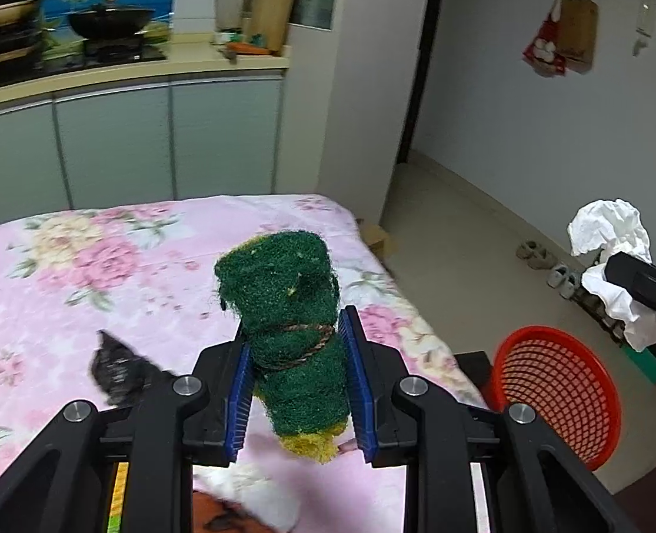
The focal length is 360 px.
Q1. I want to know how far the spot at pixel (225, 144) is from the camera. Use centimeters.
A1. 113.0 centimeters

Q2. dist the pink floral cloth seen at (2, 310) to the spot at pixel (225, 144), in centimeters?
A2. 98.5 centimeters

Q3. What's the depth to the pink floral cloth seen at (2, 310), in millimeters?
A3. 261 millimeters

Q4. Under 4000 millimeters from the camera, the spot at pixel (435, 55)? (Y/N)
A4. Y

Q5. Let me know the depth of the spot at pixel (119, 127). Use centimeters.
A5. 88.7 centimeters

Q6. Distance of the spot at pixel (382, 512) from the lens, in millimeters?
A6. 218 millimeters

